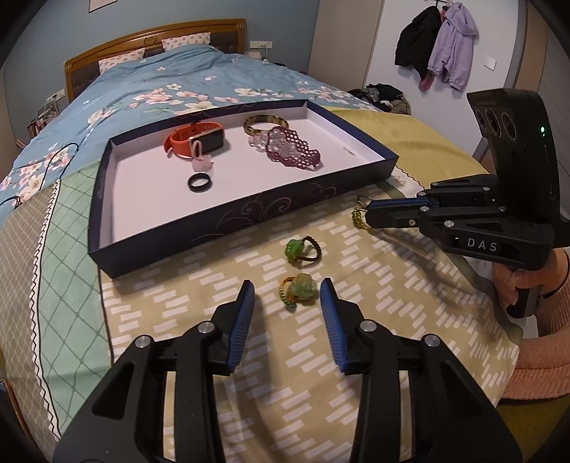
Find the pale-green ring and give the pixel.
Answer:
(298, 289)

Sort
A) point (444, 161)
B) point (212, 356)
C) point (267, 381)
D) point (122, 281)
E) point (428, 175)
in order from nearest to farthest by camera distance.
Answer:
point (212, 356) < point (267, 381) < point (122, 281) < point (428, 175) < point (444, 161)

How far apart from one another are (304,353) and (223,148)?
222 mm

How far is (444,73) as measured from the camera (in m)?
0.93

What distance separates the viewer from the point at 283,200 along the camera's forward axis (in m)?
0.16

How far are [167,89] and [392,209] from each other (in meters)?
0.84

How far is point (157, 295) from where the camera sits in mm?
119

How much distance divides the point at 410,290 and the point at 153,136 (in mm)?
319

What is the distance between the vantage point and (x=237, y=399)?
0.09 meters

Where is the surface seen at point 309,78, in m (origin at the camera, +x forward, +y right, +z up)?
(0.987, 0.120, 0.819)

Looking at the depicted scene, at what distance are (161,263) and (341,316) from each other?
0.12m

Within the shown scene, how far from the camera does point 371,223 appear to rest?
0.17 m

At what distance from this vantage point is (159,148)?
0.739 feet

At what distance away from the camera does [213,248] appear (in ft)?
0.49

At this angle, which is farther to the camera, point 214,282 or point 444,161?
point 444,161

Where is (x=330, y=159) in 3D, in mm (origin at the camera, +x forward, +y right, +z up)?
(247, 51, 83)

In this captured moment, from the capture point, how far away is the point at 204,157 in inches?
7.88

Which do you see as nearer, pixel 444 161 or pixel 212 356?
pixel 212 356
